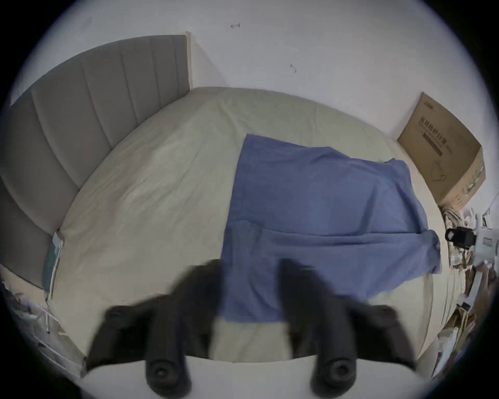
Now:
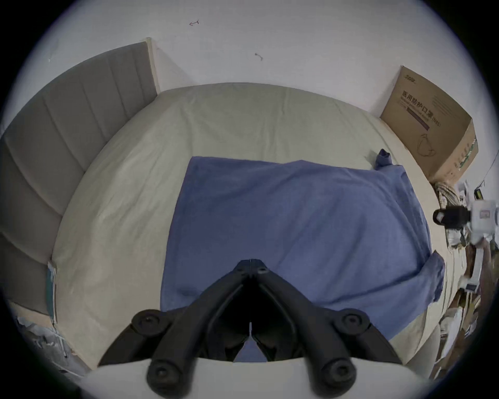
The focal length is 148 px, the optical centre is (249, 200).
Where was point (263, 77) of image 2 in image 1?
[293, 88]
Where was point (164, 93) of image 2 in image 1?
[197, 89]
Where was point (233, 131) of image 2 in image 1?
[275, 134]
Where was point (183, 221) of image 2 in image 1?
[235, 208]
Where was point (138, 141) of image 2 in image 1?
[177, 129]
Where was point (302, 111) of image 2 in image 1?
[332, 124]
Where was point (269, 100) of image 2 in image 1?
[302, 110]
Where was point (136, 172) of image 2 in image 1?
[177, 156]
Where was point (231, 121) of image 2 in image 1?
[271, 124]
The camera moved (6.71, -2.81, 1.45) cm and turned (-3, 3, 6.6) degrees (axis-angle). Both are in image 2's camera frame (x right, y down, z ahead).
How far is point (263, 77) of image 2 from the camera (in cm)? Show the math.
Match in image 1: (293, 88)
Lens distortion: too large to triangulate
Estimated depth ≈ 62.0 cm
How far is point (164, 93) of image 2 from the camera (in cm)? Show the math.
Match in image 1: (197, 89)
Lens distortion: too large to triangulate
Estimated depth ≈ 59.6 cm
